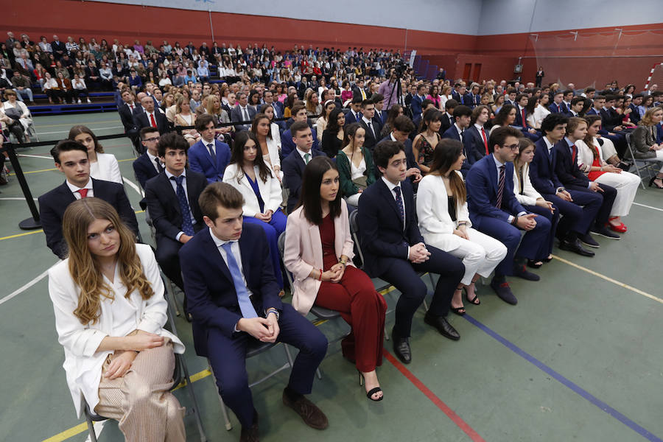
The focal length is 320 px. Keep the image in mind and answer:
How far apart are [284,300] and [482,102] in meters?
9.56

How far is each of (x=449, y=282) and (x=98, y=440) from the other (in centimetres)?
280

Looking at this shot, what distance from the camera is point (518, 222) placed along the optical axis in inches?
137

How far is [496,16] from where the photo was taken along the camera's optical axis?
2773 cm

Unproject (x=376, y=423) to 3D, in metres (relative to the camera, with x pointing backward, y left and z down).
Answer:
(-2.15, -0.31, 1.37)

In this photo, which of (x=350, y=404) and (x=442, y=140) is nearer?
(x=350, y=404)

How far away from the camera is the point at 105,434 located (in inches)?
83.4

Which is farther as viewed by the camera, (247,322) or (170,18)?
(170,18)

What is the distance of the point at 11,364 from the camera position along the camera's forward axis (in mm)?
2561

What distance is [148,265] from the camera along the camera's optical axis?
78.2 inches

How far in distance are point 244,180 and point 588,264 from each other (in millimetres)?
4344

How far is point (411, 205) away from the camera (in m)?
2.89

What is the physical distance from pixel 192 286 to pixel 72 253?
25.5 inches

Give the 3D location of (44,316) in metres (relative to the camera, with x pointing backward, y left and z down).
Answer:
(-3.06, 2.75, 0.92)

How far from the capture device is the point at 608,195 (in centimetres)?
455

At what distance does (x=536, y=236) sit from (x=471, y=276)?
4.05 ft

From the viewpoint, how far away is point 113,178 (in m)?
3.61

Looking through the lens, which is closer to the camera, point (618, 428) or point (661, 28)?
point (618, 428)

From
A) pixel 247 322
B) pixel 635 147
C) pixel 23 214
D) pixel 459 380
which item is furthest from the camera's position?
pixel 635 147

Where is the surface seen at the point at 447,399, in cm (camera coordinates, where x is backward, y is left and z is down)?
(-232, -84, 130)

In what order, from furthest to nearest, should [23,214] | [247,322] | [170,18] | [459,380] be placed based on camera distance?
[170,18] → [23,214] → [459,380] → [247,322]

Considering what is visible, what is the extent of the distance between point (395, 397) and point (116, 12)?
21612 mm

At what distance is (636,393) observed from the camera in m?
2.40
